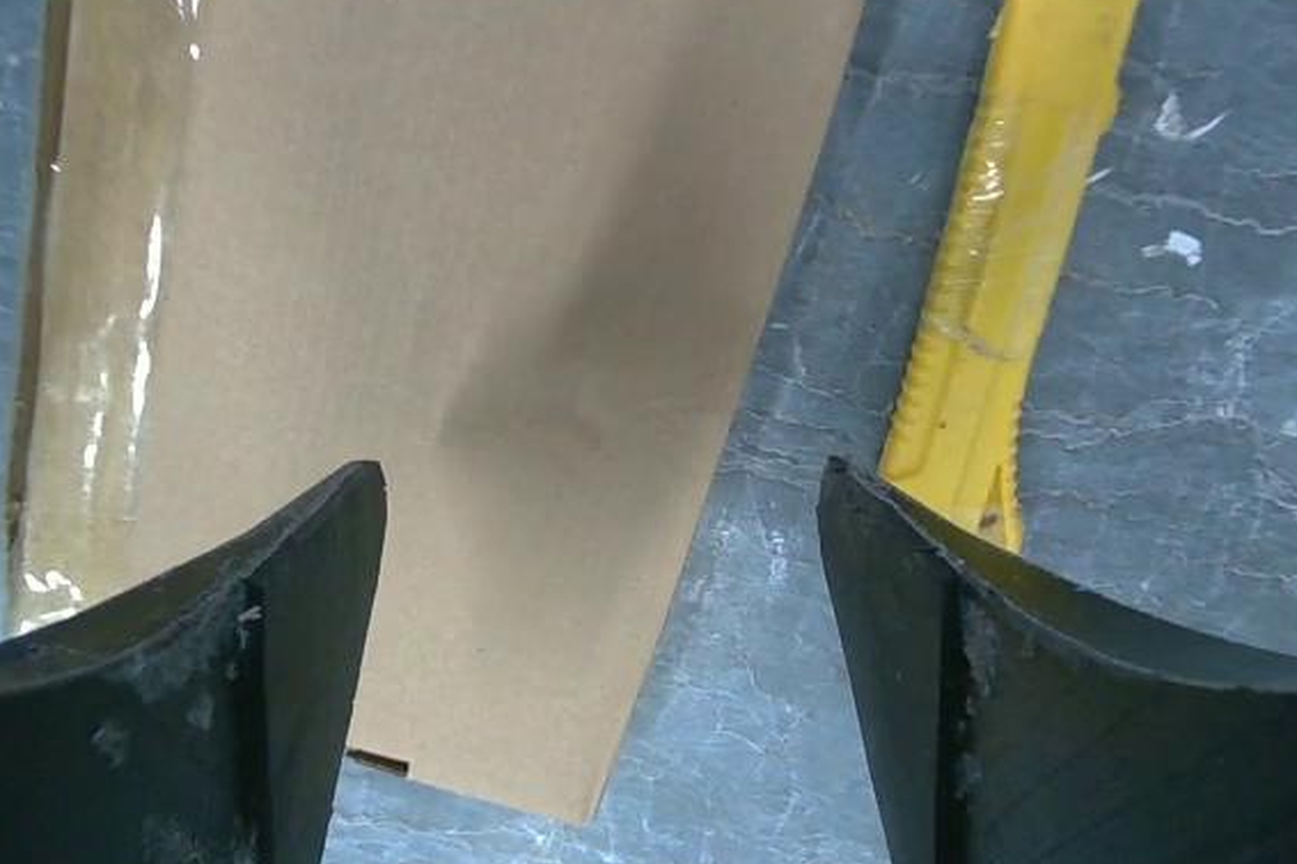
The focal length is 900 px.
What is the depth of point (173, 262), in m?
0.166
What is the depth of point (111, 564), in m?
0.185
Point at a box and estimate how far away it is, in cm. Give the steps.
Location: (431, 145)
Endpoints: (47, 142), (758, 329)
Apparent size = sqrt((758 - 47)**2 + (329 - 142)**2) = 735 px
True size ~ 13.4 cm
Depth = focal length * true size / apparent size = 900 * 13.4 / 735 = 16.4 cm
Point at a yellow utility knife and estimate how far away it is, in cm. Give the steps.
Location: (1048, 88)
Endpoints: (964, 160), (1085, 187)
Apparent size = sqrt((1085 - 964)**2 + (187 - 160)**2) = 124 px
True size ~ 2.2 cm
Depth = focal length * true size / apparent size = 900 * 2.2 / 124 = 16.0 cm
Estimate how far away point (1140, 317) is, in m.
0.181
